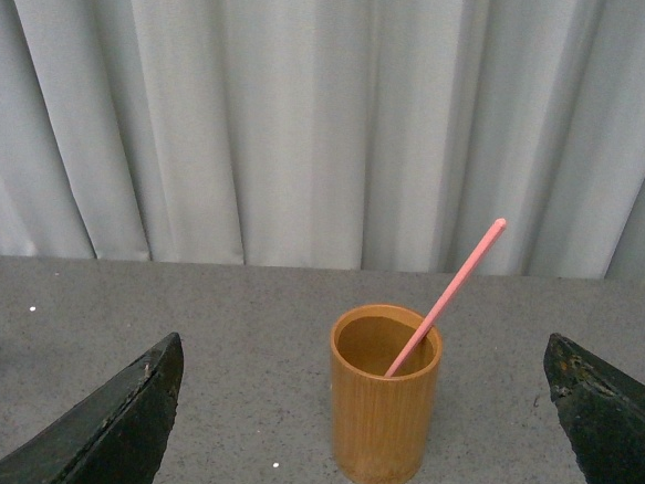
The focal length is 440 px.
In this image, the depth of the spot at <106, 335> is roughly 51 cm.
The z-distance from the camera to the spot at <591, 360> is 9 cm.
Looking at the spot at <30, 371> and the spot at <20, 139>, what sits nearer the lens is the spot at <30, 371>.
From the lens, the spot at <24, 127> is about 55 cm away.
